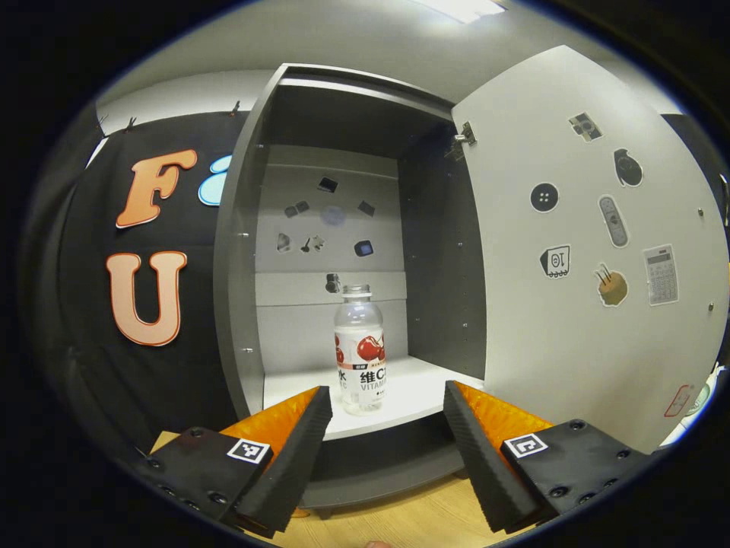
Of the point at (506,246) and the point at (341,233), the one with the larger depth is the point at (341,233).
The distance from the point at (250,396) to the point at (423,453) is 39 cm.
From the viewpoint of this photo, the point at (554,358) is 22 cm away.
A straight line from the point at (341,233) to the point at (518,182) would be 41 cm long.
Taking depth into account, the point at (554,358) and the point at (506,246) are 19 cm apart.
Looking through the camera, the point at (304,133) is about 50 cm away.
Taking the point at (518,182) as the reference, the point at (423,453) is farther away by 9 cm.
